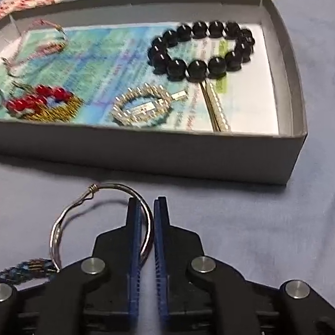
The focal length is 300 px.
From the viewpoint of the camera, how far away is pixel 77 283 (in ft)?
0.24

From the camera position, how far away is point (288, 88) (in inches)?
6.36

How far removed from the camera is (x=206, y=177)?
14.7 centimetres

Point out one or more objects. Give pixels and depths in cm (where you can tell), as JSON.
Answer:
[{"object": "black bead bracelet", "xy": [200, 51]}, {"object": "grey tray", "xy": [100, 151], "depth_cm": 14.7}, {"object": "silver bracelet", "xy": [143, 108]}, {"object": "thin silver wire hoop", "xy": [55, 234]}]

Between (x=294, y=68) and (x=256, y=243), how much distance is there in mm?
98

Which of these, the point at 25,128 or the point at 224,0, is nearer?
the point at 25,128

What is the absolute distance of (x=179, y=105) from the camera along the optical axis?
0.19 metres

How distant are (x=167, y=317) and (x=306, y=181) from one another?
0.348 feet

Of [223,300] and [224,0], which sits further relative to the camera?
[224,0]

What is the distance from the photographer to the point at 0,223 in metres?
0.14

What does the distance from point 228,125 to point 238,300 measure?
0.12m

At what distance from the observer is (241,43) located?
21.1cm

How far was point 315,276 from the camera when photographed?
10.8 centimetres

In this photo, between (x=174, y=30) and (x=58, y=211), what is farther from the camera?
(x=174, y=30)

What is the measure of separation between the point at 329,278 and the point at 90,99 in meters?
0.18

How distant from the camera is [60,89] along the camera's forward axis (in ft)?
0.68

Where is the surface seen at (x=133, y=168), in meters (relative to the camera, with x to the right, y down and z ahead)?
(-0.018, 0.001, 0.154)

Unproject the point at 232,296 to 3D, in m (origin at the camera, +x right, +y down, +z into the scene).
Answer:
(0.017, 0.034, 0.072)
